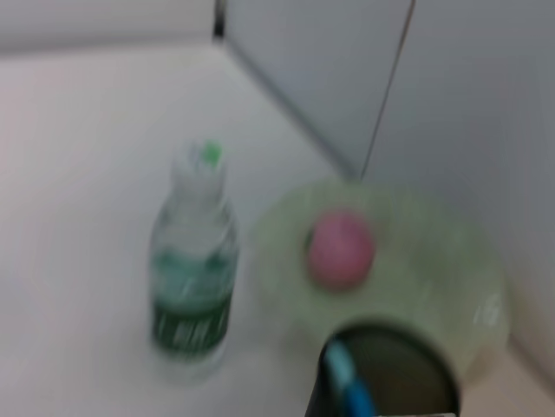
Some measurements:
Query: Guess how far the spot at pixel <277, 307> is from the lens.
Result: 18.2 inches
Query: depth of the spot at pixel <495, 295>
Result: 17.6 inches
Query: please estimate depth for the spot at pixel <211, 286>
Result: 13.4 inches
